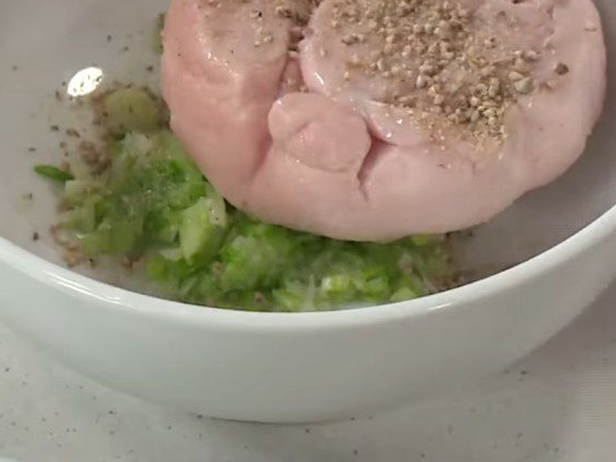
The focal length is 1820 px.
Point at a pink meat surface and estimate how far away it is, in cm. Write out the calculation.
Pixel: (380, 72)
Edge pixels: (162, 69), (602, 72)
Size in pixels = √((602 - 162)² + (72 - 69)²) = 440 px
Physical size ≈ 7.2 cm
Depth = focal length · physical size / size in pixels = 1820 · 7.2 / 440 = 29.8 cm
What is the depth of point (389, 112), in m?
0.29
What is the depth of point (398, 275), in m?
0.29
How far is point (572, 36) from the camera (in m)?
0.30
